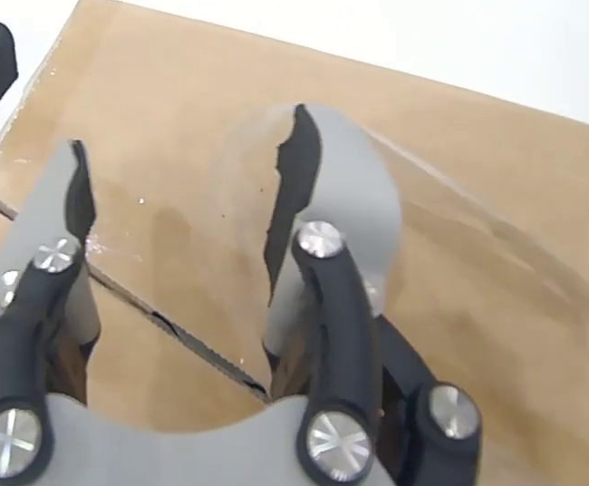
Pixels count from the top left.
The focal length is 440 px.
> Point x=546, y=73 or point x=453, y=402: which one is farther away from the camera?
point x=546, y=73
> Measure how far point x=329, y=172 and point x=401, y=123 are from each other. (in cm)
8.2
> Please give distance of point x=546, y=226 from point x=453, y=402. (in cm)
9.8
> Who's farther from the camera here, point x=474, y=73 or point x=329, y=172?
point x=474, y=73
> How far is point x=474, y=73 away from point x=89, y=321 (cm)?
30.5
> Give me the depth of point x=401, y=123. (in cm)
16.2
